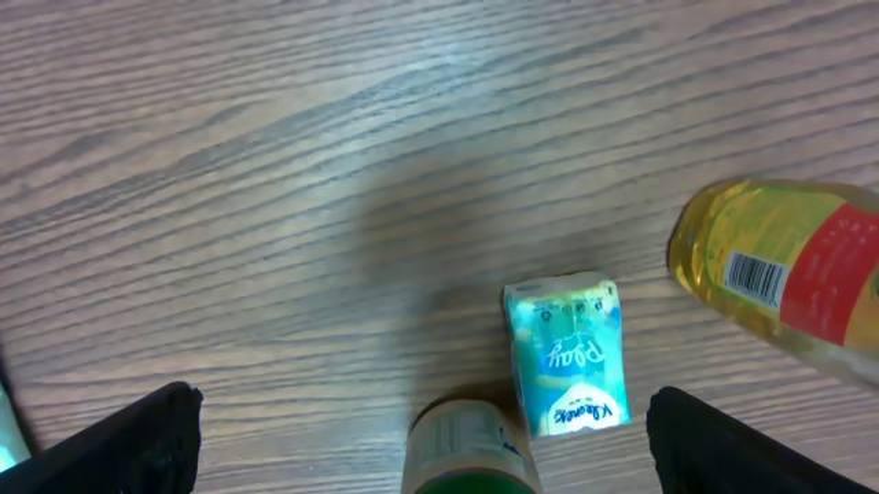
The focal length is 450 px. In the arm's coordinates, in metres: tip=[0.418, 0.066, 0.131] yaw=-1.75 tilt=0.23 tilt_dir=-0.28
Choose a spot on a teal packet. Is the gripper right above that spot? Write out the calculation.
Teal packet: pixel (563, 308)
Going straight down, the gripper lands at: (430, 260)
Error right in the image ≈ 0.060 m
Error up in the image ≈ -0.016 m
Image right, in the arm's axes = (cos(yaw), sin(yaw)) = (cos(-1.75), sin(-1.75)) = (-0.178, -0.984)
Image up, in the arm's axes = (-sin(yaw), cos(yaw)) = (0.984, -0.178)
Move = error right · image right + error up · image up = 0.060 · (-0.178, -0.984) + (-0.016) · (0.984, -0.178) = (-0.026, -0.056) m
Goal = tip + move = (0.418, 0.066) + (-0.026, -0.056) = (0.392, 0.010) m
Length of the move = √((-0.026)² + (-0.056)²) = 0.062 m
Lined up (within 0.02 m)? 0.062 ≥ 0.02, so no
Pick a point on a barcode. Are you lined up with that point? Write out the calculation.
Barcode: pixel (756, 275)
Going straight down, the gripper lands at: (430, 260)
Error right in the image ≈ 0.121 m
Error up in the image ≈ 0.010 m, after correcting for the viewing angle (in raw pixels, the point is below the landing spot)
Image right, in the arm's axes = (cos(yaw), sin(yaw)) = (cos(-1.75), sin(-1.75)) = (-0.178, -0.984)
Image up, in the arm's axes = (-sin(yaw), cos(yaw)) = (0.984, -0.178)
Move = error right · image right + error up · image up = 0.121 · (-0.178, -0.984) + 0.010 · (0.984, -0.178) = (-0.012, -0.121) m
Goal = tip + move = (0.418, 0.066) + (-0.012, -0.121) = (0.406, -0.055) m
Length of the move = √((-0.012)² + (-0.121)²) = 0.122 m
Lined up (within 0.02 m)? 0.122 ≥ 0.02, so no
